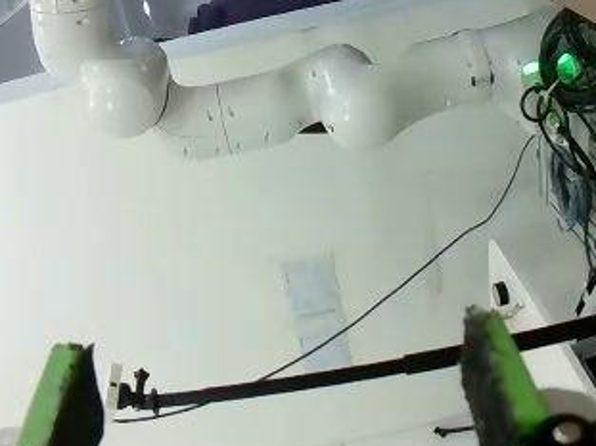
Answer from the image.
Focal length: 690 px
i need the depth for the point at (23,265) 2210 mm.
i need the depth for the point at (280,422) 2771 mm.
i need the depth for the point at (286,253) 2274 mm.
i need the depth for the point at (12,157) 2017 mm.
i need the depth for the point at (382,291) 2417 mm.
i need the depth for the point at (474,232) 2286 mm.
